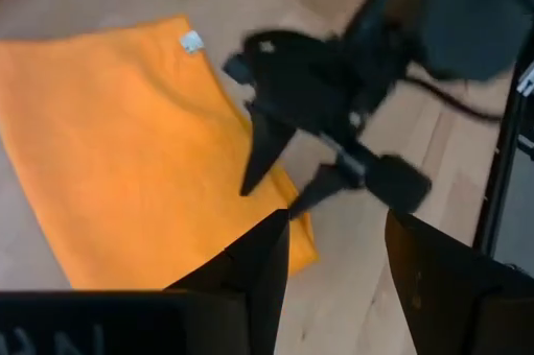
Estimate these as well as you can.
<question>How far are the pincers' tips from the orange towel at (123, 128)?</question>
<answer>28.0 cm</answer>
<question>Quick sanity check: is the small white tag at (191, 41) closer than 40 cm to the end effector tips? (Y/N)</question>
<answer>Y</answer>
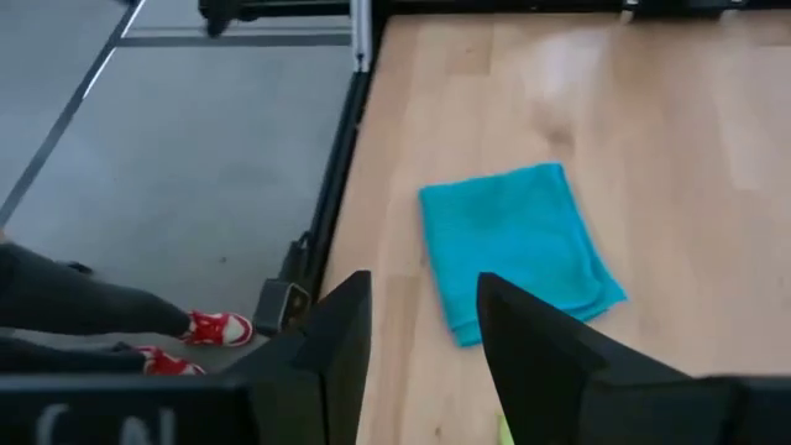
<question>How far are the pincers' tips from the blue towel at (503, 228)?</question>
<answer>29.6 cm</answer>
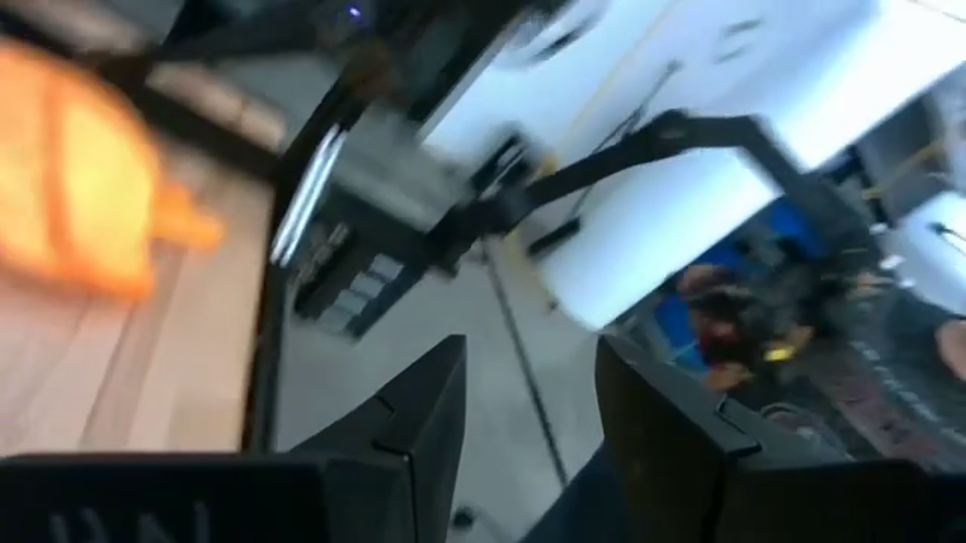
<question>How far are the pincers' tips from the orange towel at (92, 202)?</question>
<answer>40.6 cm</answer>
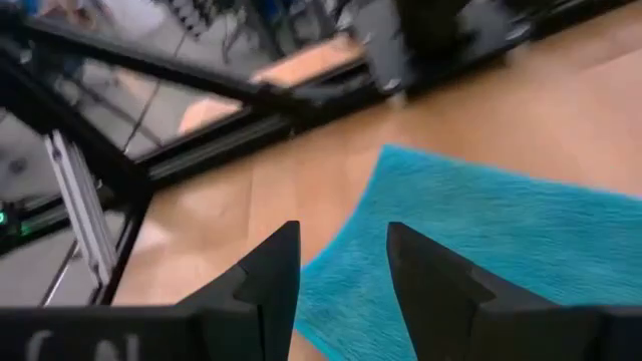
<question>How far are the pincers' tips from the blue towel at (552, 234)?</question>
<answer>13.8 cm</answer>
